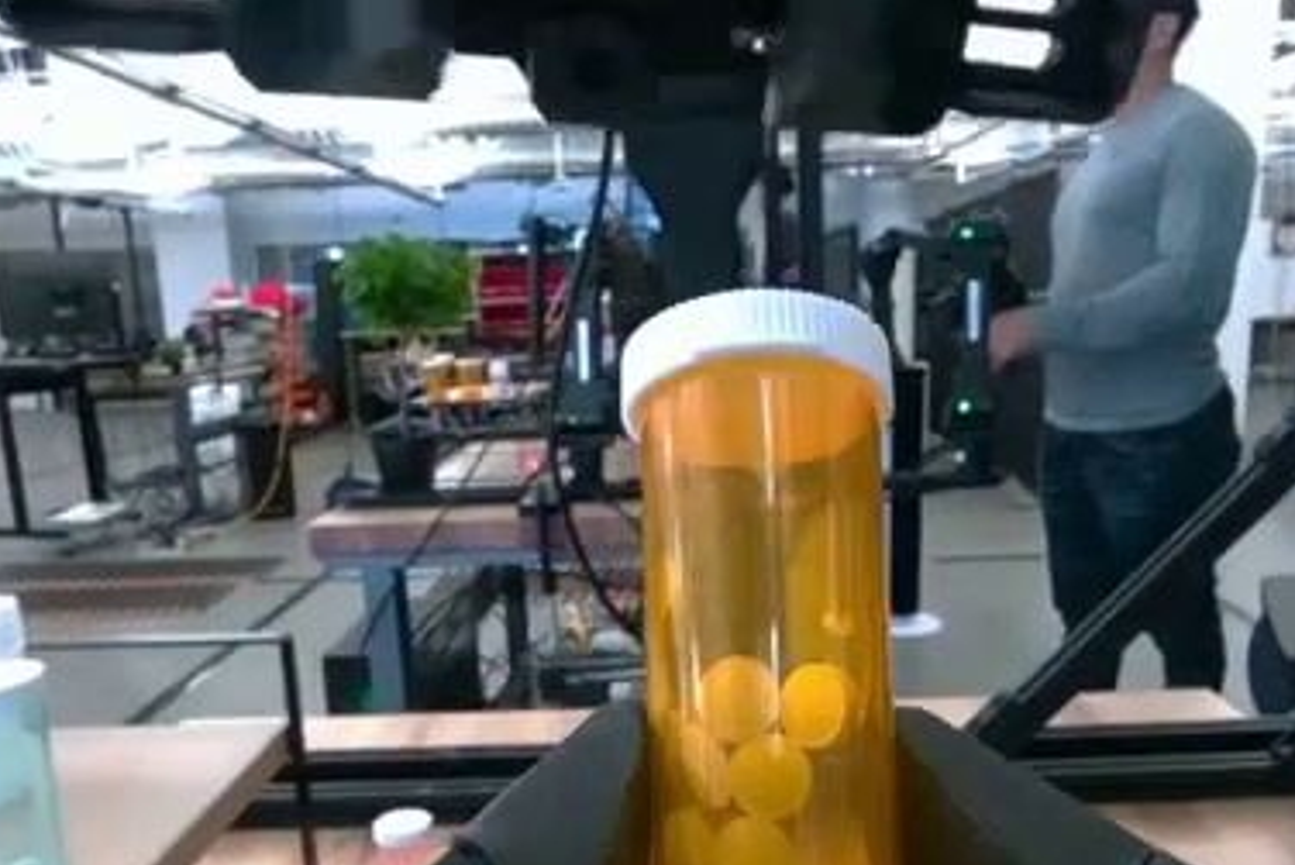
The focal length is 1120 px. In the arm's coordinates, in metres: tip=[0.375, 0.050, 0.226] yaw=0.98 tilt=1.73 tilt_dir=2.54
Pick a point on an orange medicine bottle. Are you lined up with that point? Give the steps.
Orange medicine bottle: at (769, 680)
Spot straight below the gripper: (785, 762)
Offset right in the picture ≈ -0.001 m
Offset up in the picture ≈ -0.011 m, after correcting for the viewing angle (in raw pixels, the point is above the landing spot)
Picture right, in the arm's axes = (cos(yaw), sin(yaw)) = (cos(0.98), sin(0.98)) = (0.557, 0.830)
Picture up, in the arm's axes = (-sin(yaw), cos(yaw)) = (-0.830, 0.557)
Move = offset right × picture right + offset up × picture up = -0.001 × (0.557, 0.830) + (-0.011) × (-0.830, 0.557) = (0.009, -0.007) m
Goal = tip + move = (0.375, 0.050) + (0.009, -0.007) = (0.384, 0.043) m
Length of the move = √(0.009² + (-0.007)²) = 0.011 m
Lined up (within 0.02 m)? 0.011 < 0.02, so yes
